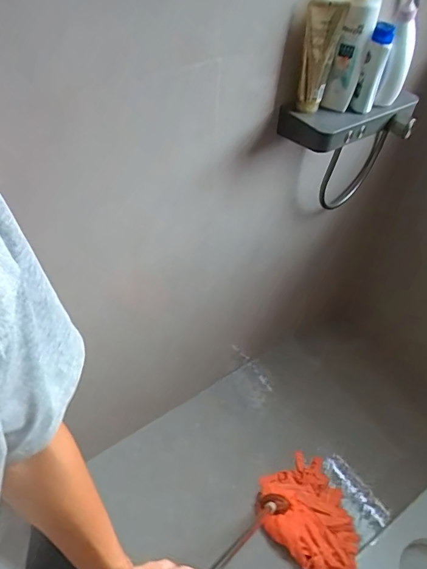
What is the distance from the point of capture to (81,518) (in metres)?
0.41

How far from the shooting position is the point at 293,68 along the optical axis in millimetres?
860

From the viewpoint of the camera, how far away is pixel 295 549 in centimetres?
124.6

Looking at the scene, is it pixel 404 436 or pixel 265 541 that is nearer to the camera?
pixel 265 541

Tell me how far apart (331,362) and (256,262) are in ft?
2.16

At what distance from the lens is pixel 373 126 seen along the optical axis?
91.1cm

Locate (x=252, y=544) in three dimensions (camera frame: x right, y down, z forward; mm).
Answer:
(118, 797, 1271)

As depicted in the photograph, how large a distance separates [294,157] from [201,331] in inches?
48.08

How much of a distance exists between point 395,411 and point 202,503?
37.47 inches

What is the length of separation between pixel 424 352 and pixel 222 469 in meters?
0.95

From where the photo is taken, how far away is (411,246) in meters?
1.54

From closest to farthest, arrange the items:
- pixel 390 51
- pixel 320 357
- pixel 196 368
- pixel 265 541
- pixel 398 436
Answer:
pixel 390 51
pixel 265 541
pixel 398 436
pixel 320 357
pixel 196 368

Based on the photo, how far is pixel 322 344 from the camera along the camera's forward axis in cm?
190.6

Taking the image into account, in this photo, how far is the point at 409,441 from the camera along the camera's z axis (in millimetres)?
1699

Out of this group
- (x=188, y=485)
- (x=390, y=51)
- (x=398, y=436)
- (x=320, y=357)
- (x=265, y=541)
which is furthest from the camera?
(x=320, y=357)

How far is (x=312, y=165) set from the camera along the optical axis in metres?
0.95

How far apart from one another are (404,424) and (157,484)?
1062mm

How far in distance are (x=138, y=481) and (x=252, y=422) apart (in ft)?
1.44

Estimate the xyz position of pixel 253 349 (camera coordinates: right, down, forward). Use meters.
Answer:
(0.195, 0.320, 2.032)

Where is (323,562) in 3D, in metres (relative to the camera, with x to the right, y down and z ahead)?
(0.325, 0.820, 1.223)

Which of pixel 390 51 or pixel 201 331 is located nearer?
pixel 390 51

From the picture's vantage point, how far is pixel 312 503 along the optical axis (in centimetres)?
130.5

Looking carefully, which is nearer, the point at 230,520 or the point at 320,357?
the point at 230,520
